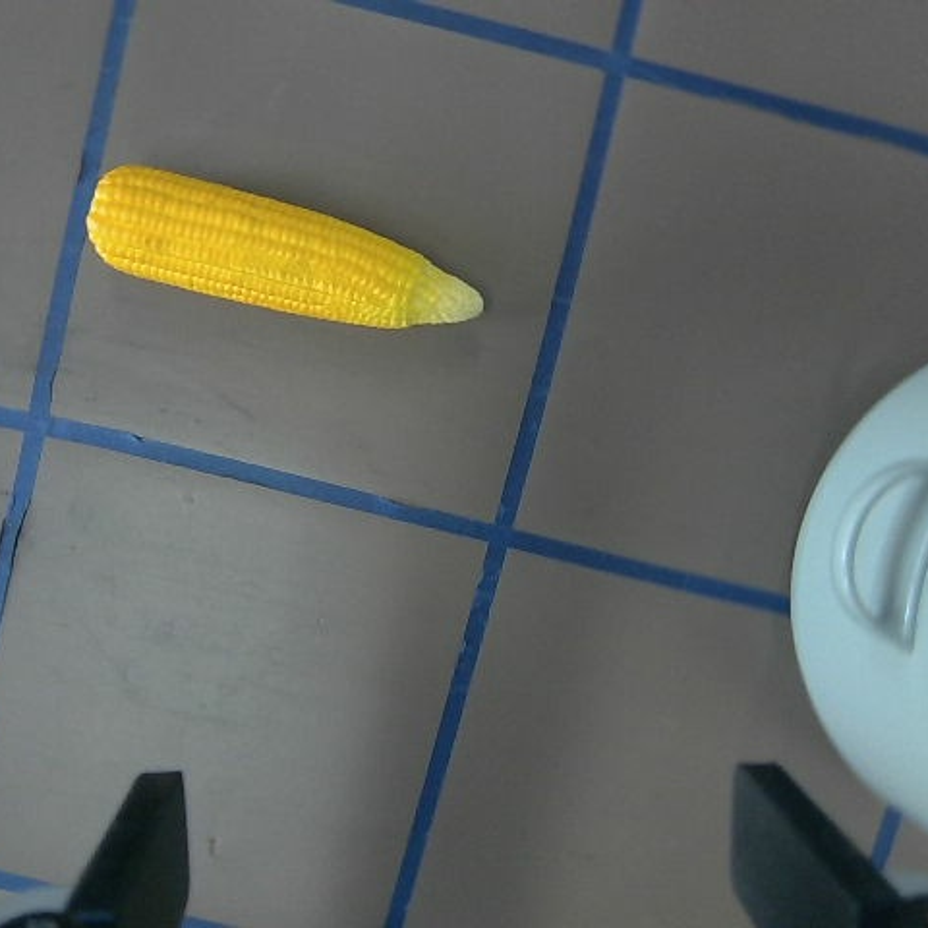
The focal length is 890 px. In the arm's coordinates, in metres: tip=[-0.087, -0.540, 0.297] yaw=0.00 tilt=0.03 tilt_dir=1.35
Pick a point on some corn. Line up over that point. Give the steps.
Corn: pixel (165, 227)
Going straight down, the gripper lands at: (402, 535)
Offset right in the image ≈ -0.107 m
Offset up in the image ≈ 0.147 m
Image right, in the arm's axes = (cos(yaw), sin(yaw)) = (cos(0.00), sin(0.00)) = (1.000, 0.000)
Image up, in the arm's axes = (-sin(yaw), cos(yaw)) = (0.000, 1.000)
Move = offset right × image right + offset up × image up = -0.107 × (1.000, 0.000) + 0.147 × (0.000, 1.000) = (-0.107, 0.147) m
Target = tip + move = (-0.087, -0.540) + (-0.107, 0.147) = (-0.194, -0.393) m
Distance to move = √((-0.107)² + 0.147²) = 0.182 m
Lined up before moving (within 0.02 m)? 0.182 ≥ 0.02, so no
